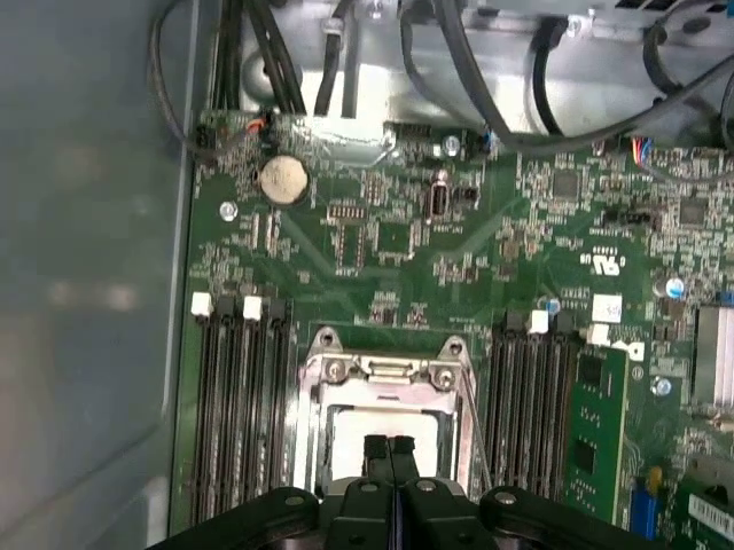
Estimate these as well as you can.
The estimated depth of point <408, 101> from the camera is 21.2 cm.
Point <101, 519> lies at roughly 14.6 cm from the camera.
The z-distance from the camera to point <555, 107> is 21.2 cm.
As far as I can tell, point <694, 22> is 21.0 cm from the camera.
The actual distance between point <694, 22> and point <101, 519> is close to 31.7 cm.
